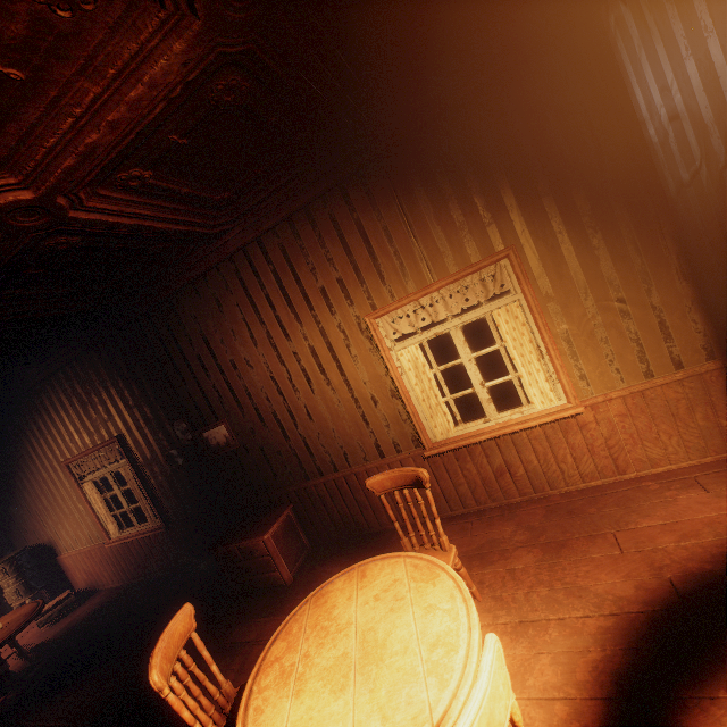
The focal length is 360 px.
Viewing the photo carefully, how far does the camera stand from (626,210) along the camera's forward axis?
9.77 ft

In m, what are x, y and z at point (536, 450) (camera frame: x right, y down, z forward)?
(1.74, 0.87, 3.65)

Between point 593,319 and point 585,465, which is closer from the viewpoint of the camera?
point 593,319

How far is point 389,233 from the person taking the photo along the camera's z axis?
361 cm

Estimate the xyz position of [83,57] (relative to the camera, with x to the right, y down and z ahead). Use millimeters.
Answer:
(-1213, -1327, 1575)

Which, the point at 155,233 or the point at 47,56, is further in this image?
the point at 155,233

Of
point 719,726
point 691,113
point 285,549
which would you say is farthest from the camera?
point 285,549

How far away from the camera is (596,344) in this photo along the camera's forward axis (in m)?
3.29

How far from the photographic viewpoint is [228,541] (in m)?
4.47

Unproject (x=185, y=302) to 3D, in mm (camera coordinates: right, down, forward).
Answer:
(-2249, -769, 4598)

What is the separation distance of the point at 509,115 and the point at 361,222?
154 cm

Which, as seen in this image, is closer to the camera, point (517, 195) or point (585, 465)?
point (517, 195)

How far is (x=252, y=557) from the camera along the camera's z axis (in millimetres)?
4332

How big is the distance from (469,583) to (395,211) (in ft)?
10.9

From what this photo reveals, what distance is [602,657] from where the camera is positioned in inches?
85.4

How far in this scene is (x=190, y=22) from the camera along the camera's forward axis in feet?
5.38

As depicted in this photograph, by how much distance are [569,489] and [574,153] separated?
3.07 metres

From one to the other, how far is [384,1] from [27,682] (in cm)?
810

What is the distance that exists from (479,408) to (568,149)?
24.7 feet

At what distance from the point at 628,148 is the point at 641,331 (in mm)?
1483

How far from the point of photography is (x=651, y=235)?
2.97 metres

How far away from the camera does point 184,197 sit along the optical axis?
2979mm

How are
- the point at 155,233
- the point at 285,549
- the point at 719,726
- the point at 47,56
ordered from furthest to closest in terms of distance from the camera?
the point at 285,549 > the point at 155,233 > the point at 719,726 > the point at 47,56
